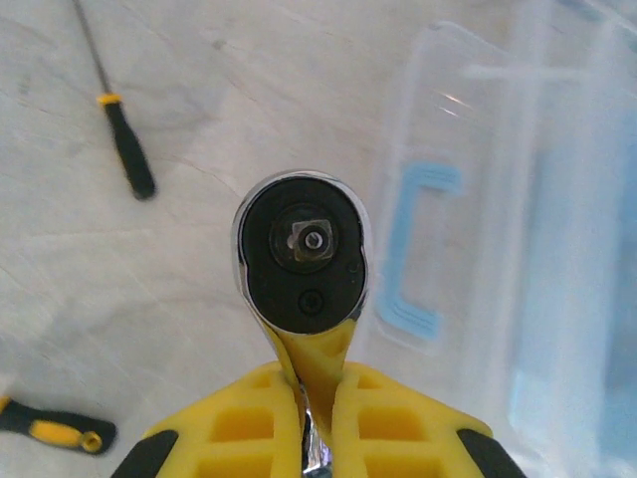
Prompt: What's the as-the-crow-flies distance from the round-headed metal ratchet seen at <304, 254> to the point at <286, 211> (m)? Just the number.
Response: 0.008

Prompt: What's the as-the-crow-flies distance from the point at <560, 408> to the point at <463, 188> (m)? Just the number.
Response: 0.211

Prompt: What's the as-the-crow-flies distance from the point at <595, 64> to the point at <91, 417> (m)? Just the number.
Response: 0.526

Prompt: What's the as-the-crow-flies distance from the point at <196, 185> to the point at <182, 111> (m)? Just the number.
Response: 0.048

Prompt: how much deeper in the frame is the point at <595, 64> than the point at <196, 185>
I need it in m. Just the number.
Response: 0.153

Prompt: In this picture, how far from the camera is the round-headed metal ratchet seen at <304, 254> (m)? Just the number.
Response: 0.071

